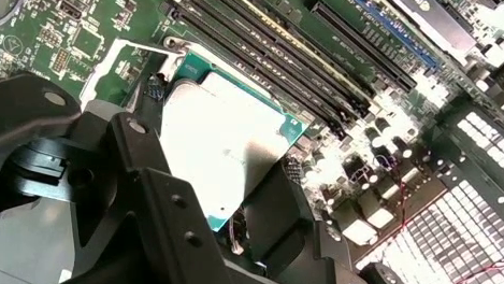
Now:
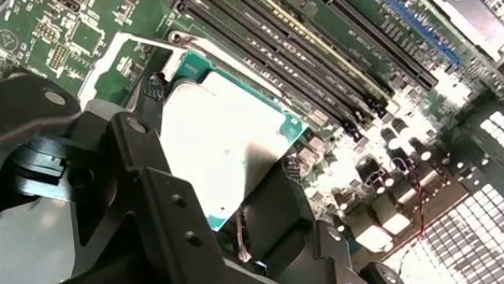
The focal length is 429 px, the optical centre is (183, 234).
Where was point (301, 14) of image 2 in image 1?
[287, 21]
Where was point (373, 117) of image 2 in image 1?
[356, 117]
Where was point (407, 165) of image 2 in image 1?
[390, 162]
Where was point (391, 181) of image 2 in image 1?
[375, 177]
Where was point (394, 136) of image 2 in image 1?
[378, 134]
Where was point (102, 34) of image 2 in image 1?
[102, 40]
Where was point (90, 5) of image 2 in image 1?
[91, 13]
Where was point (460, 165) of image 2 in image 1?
[440, 162]
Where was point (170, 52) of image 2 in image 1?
[165, 56]
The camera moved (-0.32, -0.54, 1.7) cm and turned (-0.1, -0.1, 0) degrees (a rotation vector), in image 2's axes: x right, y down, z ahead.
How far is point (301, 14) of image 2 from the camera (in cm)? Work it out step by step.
Match in image 1: (287, 21)
Lens distortion: small
Corrected for the turn = (287, 21) rotated by (0.1, 0.1, 0) degrees = (288, 20)
Disparity in x = 288 - 301 = -13 px
Pixels from centre = 288 - 183 = 105 px
Depth = (focal length * move right - pixels from centre * move ahead) / disparity = (429 * (-0.32) - 105 * 1.7) / (-13) = (-137.28 - 178.5) / (-13) = -315.78 / (-13) = 24.3 cm
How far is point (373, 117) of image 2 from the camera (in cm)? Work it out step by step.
Match in image 1: (356, 117)
Lens distortion: small
Corrected for the turn = (356, 117) rotated by (0.1, 0.1, 0) degrees = (357, 116)
Disparity in x = 357 - 373 = -16 px
Pixels from centre = 357 - 183 = 174 px
Depth = (focal length * move right - pixels from centre * move ahead) / disparity = (429 * (-0.32) - 174 * 1.7) / (-16) = (-137.28 - 295.8) / (-16) = -433.08 / (-16) = 27.1 cm
